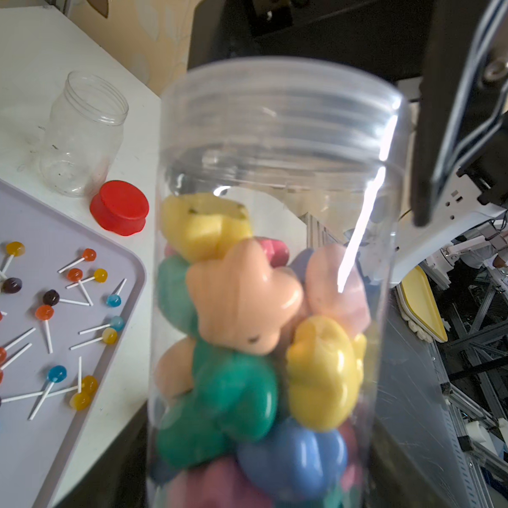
On screen, is the jar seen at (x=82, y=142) positioned down or up compared with the tray seen at (x=6, y=471)?
up
Direction in the image for moving the red lid to the tray seen at (x=6, y=471)? Answer up or down.
down
To get the tray seen at (x=6, y=471) over to the red lid, would it have to move closer to the camera or farther from the camera?
farther
